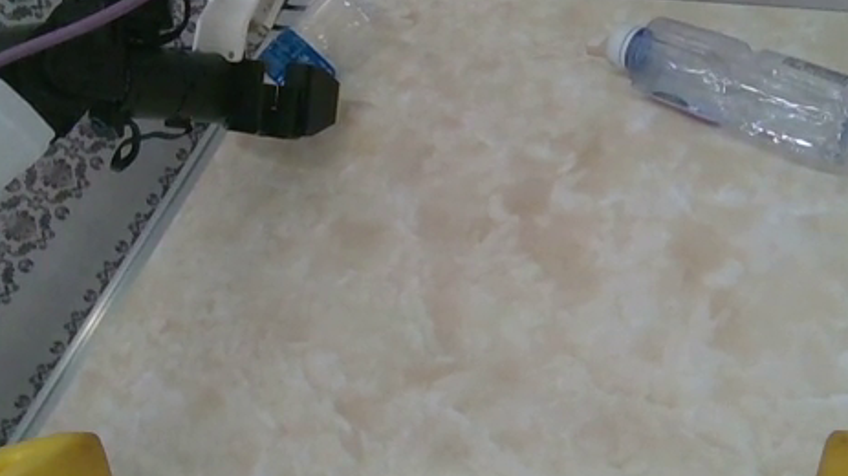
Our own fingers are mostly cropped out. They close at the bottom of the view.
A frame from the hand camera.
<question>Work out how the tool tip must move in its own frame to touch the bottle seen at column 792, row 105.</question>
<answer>Right 209 mm, down 71 mm and forward 359 mm.</answer>
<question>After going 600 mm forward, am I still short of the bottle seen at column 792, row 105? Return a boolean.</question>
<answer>False</answer>
